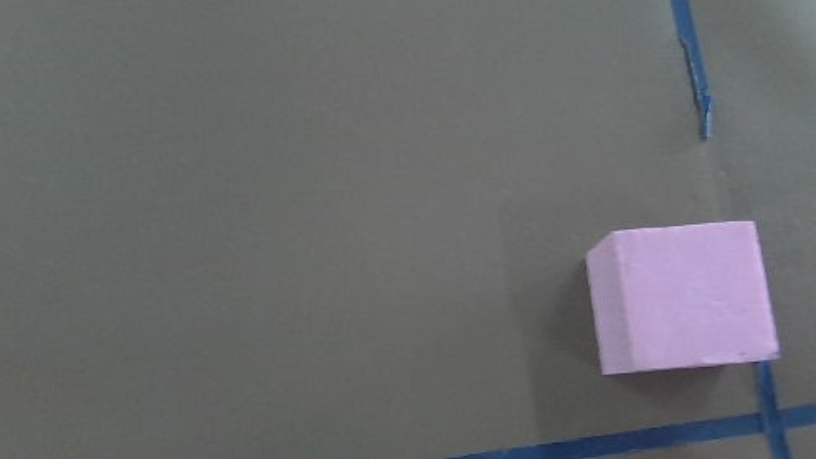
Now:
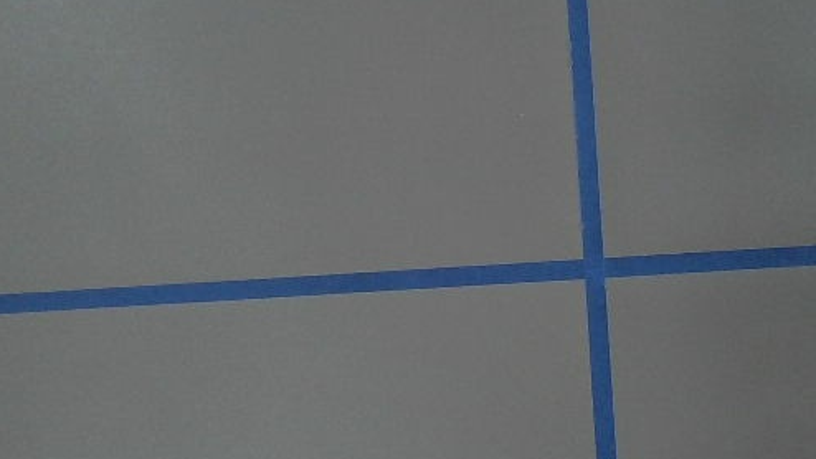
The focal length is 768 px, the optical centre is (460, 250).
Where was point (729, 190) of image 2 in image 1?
[63, 447]
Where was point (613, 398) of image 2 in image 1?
out of view
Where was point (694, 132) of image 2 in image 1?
[28, 387]
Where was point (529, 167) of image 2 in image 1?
out of view
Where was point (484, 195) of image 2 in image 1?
out of view
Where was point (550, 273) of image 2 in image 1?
out of view
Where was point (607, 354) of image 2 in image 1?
out of view
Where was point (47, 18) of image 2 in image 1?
out of view
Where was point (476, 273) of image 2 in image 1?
out of view
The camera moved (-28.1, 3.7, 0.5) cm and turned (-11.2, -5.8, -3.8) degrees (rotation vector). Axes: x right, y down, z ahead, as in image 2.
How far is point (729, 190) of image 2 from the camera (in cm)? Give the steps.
Same point in image 1: (63, 447)
Lens distortion: small
Corrected for the turn = (63, 447) rotated by (11.2, 5.8, 3.8) degrees = (159, 265)
Shift in x = 159 − 729 = -570 px
Pixels from centre = 159 − 460 = -301 px
Depth = (focal length × move right − pixels from centre × move ahead) ÷ shift = (768 × (-28.1) − (-301) × 0.5) ÷ (-570) = (-21580.8 − (-150.5)) ÷ (-570) = -21430.3 ÷ (-570) = 37.6 cm
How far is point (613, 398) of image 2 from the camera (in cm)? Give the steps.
Same point in image 1: out of view, so can't triangulate
Depth ≈ 37.8 cm
